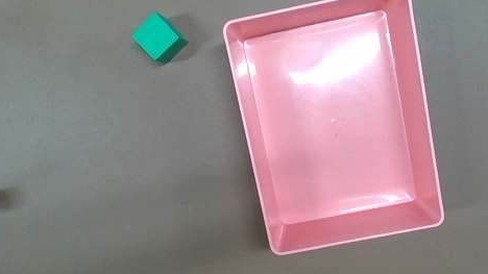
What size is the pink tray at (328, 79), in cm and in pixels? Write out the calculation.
Real size: about 32.6 cm
Opposite edges: (314, 3), (364, 239)
Size in the image = sqrt((364 - 314)^2 + (239 - 3)^2) = 241 px
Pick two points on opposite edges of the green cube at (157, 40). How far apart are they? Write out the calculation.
Real size: about 5.2 cm
Opposite edges: (147, 51), (173, 26)
Size in the image = sqrt((173 - 147)^2 + (51 - 26)^2) = 36 px
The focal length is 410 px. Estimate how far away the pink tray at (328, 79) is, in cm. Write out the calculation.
Depth = focal length * real size / size in the image = 410 * 32.6 / 241 = 55.5 cm
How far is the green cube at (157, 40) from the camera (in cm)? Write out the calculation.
Depth = focal length * real size / size in the image = 410 * 5.2 / 36 = 59.2 cm
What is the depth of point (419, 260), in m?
0.659
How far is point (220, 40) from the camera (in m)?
0.611
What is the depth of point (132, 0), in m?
0.606
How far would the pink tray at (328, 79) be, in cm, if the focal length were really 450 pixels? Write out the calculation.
Depth = focal length * real size / size in the image = 450 * 32.6 / 241 = 60.9 cm
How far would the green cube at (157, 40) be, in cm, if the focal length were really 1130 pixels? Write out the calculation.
Depth = focal length * real size / size in the image = 1130 * 5.2 / 36 = 163.2 cm
